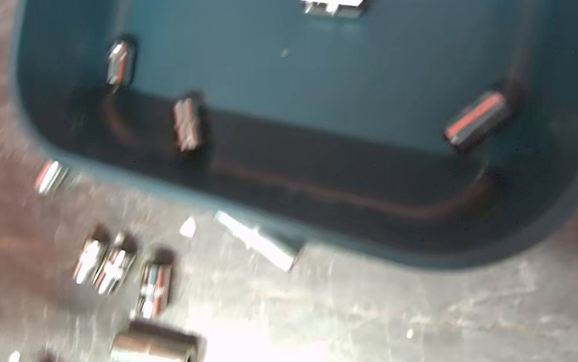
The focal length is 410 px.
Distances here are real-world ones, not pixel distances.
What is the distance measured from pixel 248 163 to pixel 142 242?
82 mm

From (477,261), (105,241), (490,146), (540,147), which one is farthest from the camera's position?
(105,241)

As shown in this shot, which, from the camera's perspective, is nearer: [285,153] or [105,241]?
[285,153]

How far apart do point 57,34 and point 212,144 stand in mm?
101

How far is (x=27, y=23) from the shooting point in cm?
18.8

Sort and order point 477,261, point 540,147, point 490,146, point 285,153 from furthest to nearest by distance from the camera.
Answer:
1. point 285,153
2. point 490,146
3. point 540,147
4. point 477,261

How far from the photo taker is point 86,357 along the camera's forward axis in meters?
0.24

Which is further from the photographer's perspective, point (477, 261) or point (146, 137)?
point (146, 137)

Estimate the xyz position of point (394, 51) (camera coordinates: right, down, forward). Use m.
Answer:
(0.050, -0.059, 0.213)

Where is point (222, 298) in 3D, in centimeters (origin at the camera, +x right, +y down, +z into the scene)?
(-3.9, 6.2, 22.8)

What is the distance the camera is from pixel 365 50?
0.707 ft

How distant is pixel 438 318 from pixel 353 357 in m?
0.04

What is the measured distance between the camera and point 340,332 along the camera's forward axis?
215mm

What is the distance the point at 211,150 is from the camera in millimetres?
229

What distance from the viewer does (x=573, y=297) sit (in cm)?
19.8

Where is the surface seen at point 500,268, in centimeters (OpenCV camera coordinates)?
(9.4, 3.7, 20.3)

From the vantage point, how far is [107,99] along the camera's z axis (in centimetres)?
24.0

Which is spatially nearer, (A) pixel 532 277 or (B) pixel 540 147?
(B) pixel 540 147

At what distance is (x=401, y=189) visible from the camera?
208mm

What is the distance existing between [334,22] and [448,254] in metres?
0.13

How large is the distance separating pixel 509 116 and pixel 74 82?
0.720ft

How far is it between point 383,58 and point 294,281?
11.5 centimetres

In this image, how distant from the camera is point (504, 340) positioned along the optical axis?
20.1 centimetres
